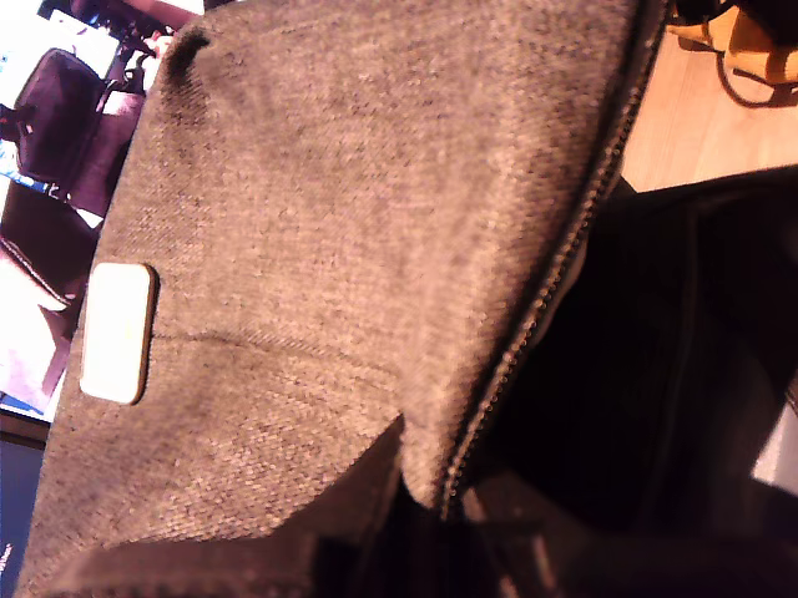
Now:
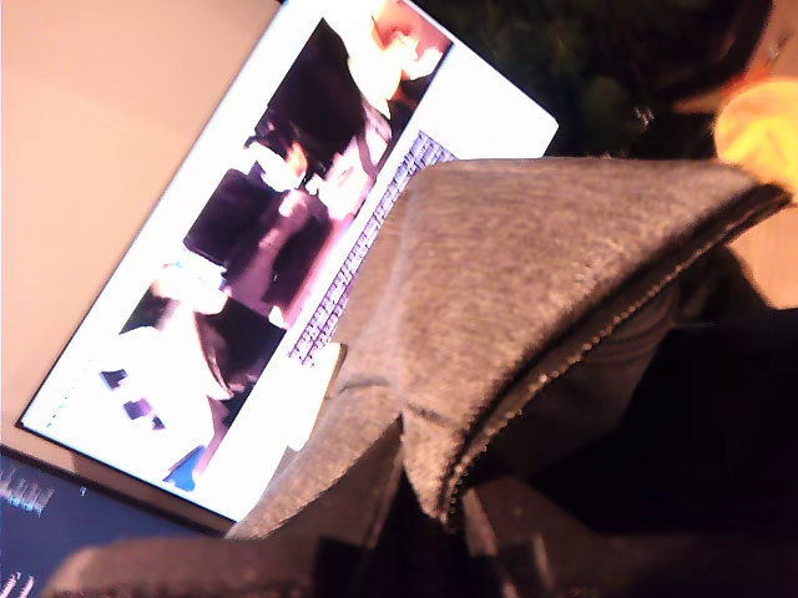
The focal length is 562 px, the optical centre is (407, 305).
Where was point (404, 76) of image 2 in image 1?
out of view
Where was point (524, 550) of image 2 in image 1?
on the gripper
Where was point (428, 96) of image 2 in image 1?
out of view
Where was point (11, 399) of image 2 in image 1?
out of view
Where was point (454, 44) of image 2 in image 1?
out of view
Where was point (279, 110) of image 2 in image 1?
out of view
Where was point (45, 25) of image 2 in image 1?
out of view
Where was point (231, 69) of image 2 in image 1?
out of view
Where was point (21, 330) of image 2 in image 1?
out of view
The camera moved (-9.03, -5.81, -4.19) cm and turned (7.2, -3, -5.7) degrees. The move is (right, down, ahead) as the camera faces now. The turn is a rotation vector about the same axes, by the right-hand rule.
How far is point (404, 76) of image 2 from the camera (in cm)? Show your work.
In image 1: out of view, so can't triangulate
Depth by eye ≈ 59.0 cm
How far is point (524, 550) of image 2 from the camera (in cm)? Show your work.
In image 1: it moves with the camera, so can't triangulate
Depth by eye ≈ 6.4 cm
